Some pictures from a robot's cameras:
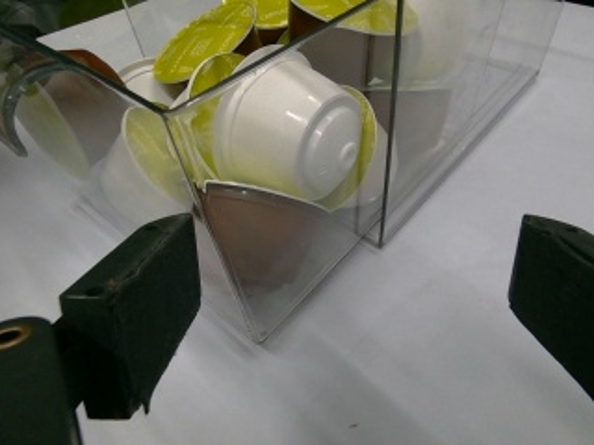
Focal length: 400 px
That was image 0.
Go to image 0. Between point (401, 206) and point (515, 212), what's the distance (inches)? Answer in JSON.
{"answer_in": 2.1}

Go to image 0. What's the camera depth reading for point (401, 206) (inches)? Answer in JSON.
{"answer_in": 7.5}

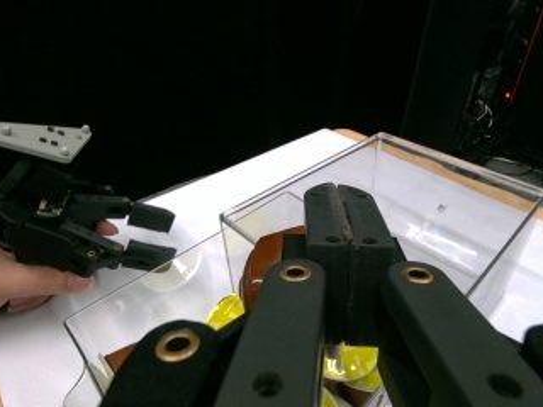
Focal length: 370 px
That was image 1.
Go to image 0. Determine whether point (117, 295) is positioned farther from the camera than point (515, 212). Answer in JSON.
{"answer": false}

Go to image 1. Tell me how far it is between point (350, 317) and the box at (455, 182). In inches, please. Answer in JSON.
{"answer_in": 10.6}

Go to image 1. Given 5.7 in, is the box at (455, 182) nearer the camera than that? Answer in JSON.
{"answer": false}

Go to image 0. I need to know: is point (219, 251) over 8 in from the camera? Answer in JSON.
{"answer": false}

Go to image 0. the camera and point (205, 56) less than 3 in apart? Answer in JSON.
{"answer": false}

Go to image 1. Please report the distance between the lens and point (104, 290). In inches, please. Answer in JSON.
{"answer_in": 14.0}

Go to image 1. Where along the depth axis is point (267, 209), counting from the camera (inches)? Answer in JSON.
{"answer_in": 10.8}

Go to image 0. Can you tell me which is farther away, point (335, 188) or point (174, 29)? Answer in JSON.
{"answer": "point (174, 29)"}

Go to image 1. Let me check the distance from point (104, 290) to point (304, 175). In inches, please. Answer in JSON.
{"answer_in": 8.5}

